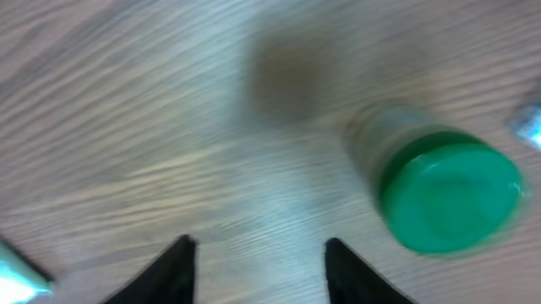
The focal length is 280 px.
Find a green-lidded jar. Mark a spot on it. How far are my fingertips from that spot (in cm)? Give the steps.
Where the fingertips would meet: at (267, 251), depth ≈ 9.5 cm
Green-lidded jar: at (445, 181), depth ≈ 12.2 cm
Forward = object depth − fingertip depth = 12.2 − 9.5 = 2.7 cm
Right of the fingertips ≈ 8.0 cm
Down from the fingertips ≈ -2.1 cm
Total distance = √(forward² + right² + down²) = √(2.7² + 8.0² + (-2.1)²) = 8.7 cm
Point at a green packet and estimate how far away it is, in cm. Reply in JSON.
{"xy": [25, 282], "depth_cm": 25.9}
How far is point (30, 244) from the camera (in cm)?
26.1
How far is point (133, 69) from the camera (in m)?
0.191
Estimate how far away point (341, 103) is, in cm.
19.7
